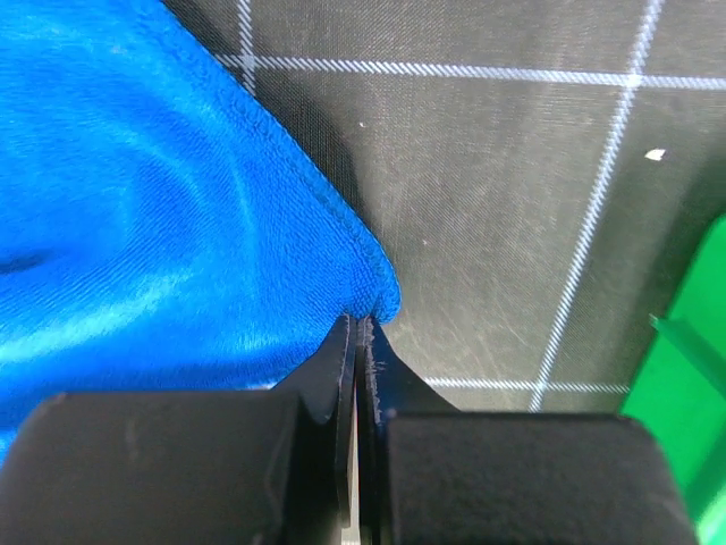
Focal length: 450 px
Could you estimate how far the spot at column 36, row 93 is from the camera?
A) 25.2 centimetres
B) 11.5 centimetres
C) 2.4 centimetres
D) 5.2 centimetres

B

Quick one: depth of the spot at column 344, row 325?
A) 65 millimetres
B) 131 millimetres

B

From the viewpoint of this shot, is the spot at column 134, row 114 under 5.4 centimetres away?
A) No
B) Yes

A

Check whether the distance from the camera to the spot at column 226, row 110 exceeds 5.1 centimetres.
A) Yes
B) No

A

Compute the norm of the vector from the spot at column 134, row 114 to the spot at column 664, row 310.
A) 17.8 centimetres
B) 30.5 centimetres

A

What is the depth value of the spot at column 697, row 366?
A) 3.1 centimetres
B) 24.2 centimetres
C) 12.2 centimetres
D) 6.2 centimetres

C

